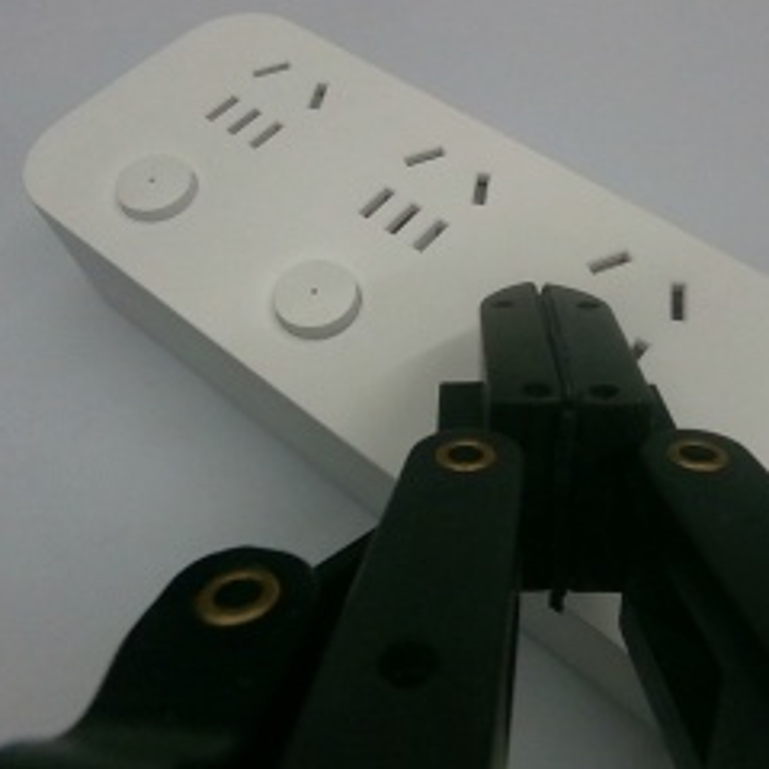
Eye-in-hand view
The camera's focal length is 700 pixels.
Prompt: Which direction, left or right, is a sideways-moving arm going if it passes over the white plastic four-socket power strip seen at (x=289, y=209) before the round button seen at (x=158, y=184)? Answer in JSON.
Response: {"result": "left"}

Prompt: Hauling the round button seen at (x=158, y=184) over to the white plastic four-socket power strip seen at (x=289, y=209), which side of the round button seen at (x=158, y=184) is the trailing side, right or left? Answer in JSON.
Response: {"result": "left"}

